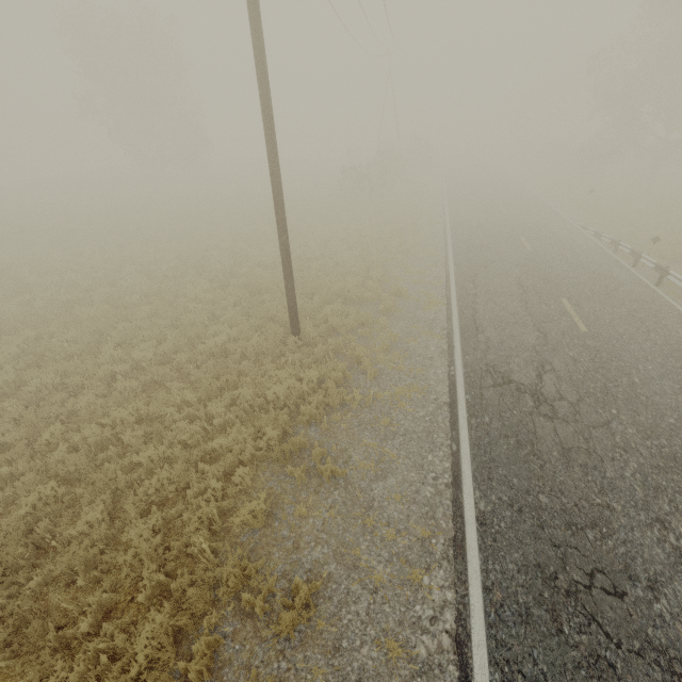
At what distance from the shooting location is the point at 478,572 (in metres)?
4.93

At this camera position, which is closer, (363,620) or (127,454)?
(363,620)

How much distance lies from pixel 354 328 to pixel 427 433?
448 cm

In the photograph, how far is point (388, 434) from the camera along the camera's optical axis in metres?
7.34

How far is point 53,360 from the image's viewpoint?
32.1 ft

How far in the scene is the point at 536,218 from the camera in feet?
68.7

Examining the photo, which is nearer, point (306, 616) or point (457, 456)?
point (306, 616)

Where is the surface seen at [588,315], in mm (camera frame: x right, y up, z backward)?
(7856, 794, -10812)

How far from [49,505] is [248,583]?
404cm

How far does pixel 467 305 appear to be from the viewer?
1182 centimetres

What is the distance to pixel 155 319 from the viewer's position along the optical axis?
1148 centimetres

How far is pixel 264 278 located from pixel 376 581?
1206 centimetres

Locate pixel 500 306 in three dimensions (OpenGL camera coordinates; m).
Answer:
(5.41, 1.18, -11.59)

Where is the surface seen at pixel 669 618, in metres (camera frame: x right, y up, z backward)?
(4.19, -3.54, -4.35)

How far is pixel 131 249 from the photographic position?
16.9 metres

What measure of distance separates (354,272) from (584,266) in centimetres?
965

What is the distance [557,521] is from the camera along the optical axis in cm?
545

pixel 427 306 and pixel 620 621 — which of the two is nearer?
pixel 620 621

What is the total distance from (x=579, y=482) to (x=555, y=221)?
64.4ft

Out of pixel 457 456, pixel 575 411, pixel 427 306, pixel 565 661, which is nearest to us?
pixel 565 661

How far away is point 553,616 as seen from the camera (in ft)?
14.6

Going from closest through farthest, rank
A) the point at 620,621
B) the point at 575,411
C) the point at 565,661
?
the point at 565,661 → the point at 620,621 → the point at 575,411
